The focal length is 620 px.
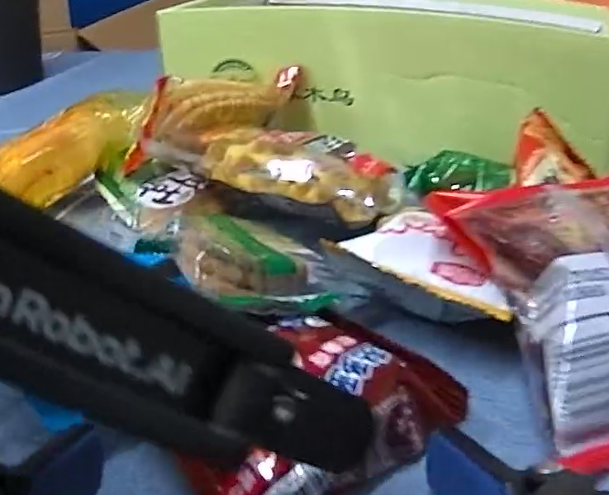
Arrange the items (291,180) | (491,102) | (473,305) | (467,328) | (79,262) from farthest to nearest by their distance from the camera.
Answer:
(491,102)
(291,180)
(467,328)
(473,305)
(79,262)

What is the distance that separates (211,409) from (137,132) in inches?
9.34

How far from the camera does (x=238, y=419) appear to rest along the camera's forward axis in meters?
0.087

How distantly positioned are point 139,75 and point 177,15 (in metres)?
0.225

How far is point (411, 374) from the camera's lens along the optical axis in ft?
0.570

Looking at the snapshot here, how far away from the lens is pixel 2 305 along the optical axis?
6.9 centimetres

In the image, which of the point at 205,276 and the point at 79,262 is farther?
the point at 205,276

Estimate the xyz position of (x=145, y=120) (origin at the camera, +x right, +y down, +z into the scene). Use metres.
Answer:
(-0.076, -0.062, 0.287)

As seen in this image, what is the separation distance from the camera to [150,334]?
0.267 feet

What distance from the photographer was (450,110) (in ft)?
1.068

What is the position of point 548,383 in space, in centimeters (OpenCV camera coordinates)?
(7.1, 3.8, 16.6)

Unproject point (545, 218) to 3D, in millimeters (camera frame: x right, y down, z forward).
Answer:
(80, -10, 192)

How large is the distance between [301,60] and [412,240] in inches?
6.50

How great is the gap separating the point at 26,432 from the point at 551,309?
17.1 centimetres

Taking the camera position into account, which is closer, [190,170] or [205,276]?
[205,276]

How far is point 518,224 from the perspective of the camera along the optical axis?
0.195 meters

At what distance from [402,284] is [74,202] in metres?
0.202

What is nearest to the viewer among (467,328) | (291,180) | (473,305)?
(473,305)

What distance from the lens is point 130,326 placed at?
0.080m

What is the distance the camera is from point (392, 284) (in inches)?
8.59

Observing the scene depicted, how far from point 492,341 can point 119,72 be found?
49.4 cm

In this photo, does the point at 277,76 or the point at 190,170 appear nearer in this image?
the point at 190,170

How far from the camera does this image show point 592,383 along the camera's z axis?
160 mm
